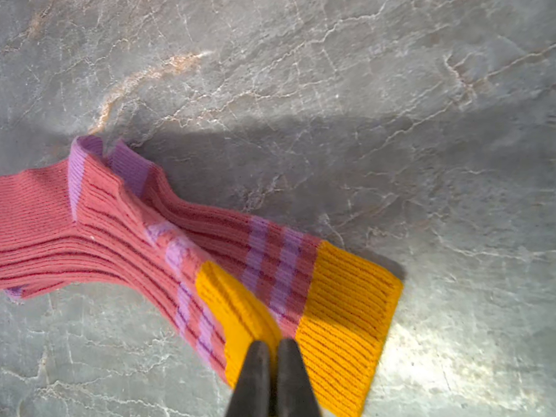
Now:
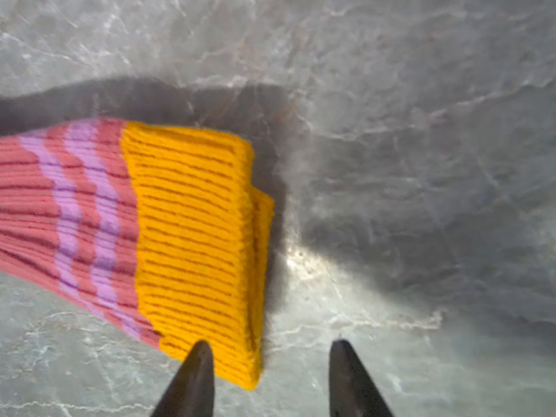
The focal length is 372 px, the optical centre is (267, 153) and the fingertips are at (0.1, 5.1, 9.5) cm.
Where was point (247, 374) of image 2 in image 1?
[355, 413]
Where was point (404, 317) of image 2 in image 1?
[491, 395]
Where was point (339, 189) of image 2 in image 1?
[455, 288]
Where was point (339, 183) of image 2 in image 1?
[455, 284]
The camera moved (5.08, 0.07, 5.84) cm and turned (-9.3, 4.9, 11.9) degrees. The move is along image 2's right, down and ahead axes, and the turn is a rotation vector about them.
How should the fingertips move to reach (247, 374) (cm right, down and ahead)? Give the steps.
Same point in image 1: (355, 413)
Lens distortion: small
Without the rotation = (355, 413) rotated by (9.3, -4.9, -11.9) degrees = (356, 311)
Disparity in x = 356 - 247 = 109 px
Pixels from centre = 356 - 267 = 89 px
Depth = (focal length × move right - pixels from centre × move ahead) / disparity = (372 × 5.08 - 89 × 5.84) / 109 = (1889.76 - 519.76) / 109 = 1370 / 109 = 12.6 cm
Right of the camera ≈ -0.7 cm
Down from the camera ≈ 7.0 cm
Offset = (right, down, depth) - fingertips = (-0.7, 7.0, 12.6) - (0.1, 5.1, 9.5) = (-0.8, 1.9, 3.1) cm
Between the fingers? no
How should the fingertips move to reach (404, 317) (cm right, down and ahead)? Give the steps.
Same point in image 1: (491, 395)
Lens distortion: small
Without the rotation = (491, 395) rotated by (9.3, -4.9, -11.9) degrees = (469, 267)
Disparity in x = 469 - 404 = 65 px
Pixels from centre = 469 - 267 = 202 px
Depth = (focal length × move right - pixels from centre × move ahead) / disparity = (372 × 5.08 - 202 × 5.84) / 65 = (1889.76 - 1179.68) / 65 = 710.08 / 65 = 10.9 cm
Right of the camera ≈ 4.0 cm
Down from the camera ≈ 4.5 cm
Offset = (right, down, depth) - fingertips = (4.0, 4.5, 10.9) - (0.1, 5.1, 9.5) = (3.9, -0.6, 1.4) cm
Between the fingers? no
